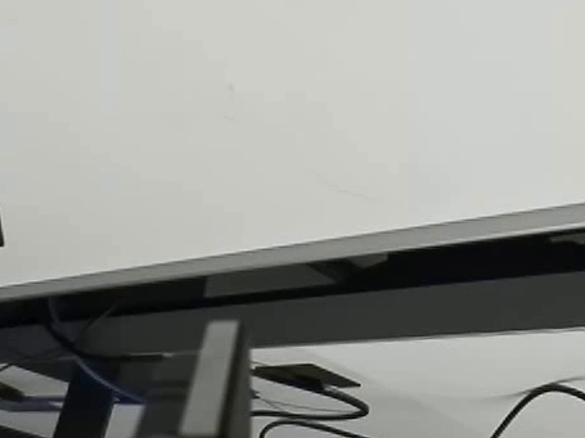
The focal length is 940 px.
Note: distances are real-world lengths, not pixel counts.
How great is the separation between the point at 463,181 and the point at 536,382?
384mm

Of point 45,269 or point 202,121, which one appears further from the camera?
point 45,269

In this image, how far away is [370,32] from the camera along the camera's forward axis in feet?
1.228

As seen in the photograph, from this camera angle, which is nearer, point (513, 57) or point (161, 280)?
point (513, 57)

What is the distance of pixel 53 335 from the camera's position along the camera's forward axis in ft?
3.105

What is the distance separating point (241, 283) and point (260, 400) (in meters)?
0.359

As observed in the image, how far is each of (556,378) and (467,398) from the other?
14.1 cm

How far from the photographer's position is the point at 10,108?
48.9 centimetres

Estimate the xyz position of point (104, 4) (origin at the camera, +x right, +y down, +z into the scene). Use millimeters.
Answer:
(-76, -87, 388)

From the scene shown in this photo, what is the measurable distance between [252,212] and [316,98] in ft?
0.480

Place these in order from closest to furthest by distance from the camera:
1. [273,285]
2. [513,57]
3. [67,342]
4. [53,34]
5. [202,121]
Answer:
[513,57] < [53,34] < [202,121] < [273,285] < [67,342]

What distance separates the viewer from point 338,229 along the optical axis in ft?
1.858

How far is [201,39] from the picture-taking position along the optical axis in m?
0.401

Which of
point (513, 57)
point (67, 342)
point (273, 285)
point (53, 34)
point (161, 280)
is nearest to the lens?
point (513, 57)

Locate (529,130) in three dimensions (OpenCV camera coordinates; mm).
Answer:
(107, -40, 423)

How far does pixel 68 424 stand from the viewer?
1050 mm

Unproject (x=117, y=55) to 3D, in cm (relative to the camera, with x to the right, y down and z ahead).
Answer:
(-7.7, -7.2, 42.3)

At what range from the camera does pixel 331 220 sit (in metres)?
0.556

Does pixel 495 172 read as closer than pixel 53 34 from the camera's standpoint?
No

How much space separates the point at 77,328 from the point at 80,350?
0.029 meters

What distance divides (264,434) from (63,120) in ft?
2.889

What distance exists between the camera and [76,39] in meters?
0.417

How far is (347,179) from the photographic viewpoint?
501mm
